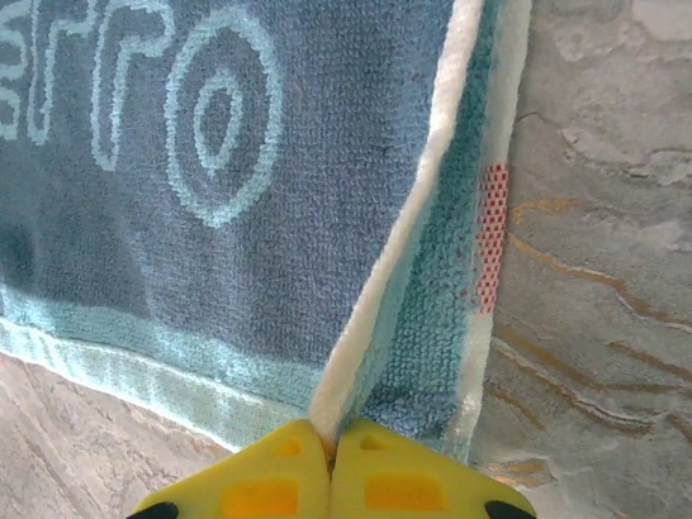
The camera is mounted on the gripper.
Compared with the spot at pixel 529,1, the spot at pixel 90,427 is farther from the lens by 81 mm.
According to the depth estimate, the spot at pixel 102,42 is 127 mm from the camera.
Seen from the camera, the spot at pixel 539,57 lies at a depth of 88 mm.
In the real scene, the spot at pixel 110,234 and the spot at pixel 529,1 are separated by 114 mm, point to point.
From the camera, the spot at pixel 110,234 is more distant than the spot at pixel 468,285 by 40 mm.
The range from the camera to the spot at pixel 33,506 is 194 mm.
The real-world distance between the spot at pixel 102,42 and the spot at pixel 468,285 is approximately 112 mm.
